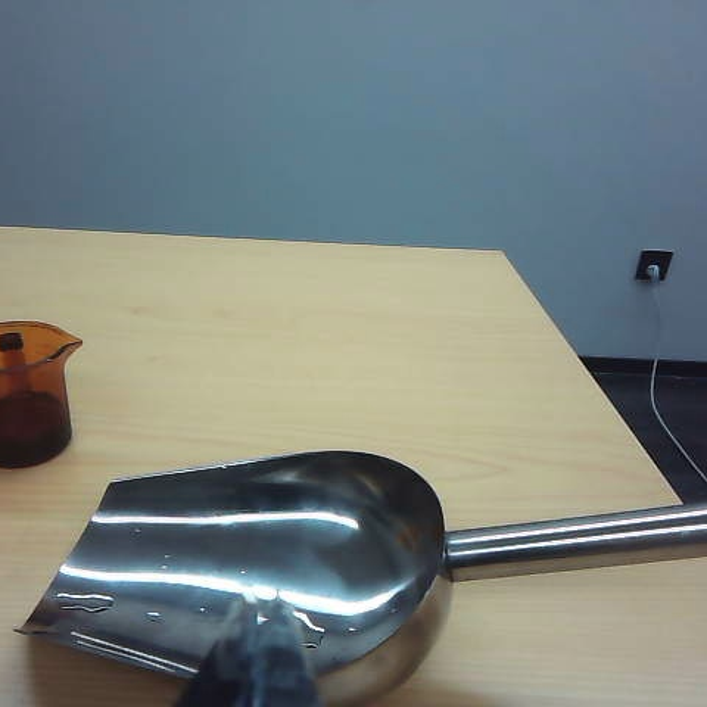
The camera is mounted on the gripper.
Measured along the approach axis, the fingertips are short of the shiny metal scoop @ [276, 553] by 0.14m.
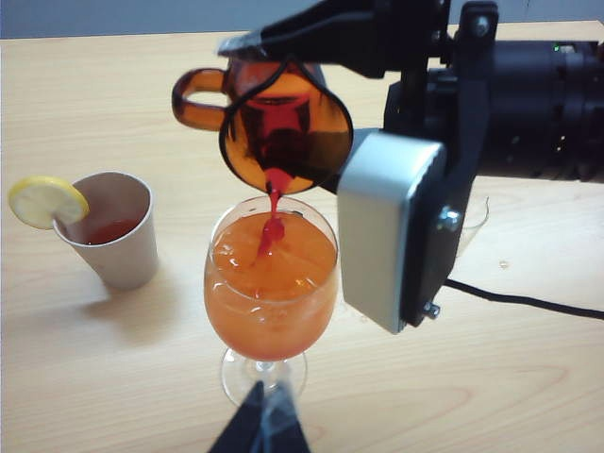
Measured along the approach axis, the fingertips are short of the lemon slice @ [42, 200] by 0.23m.
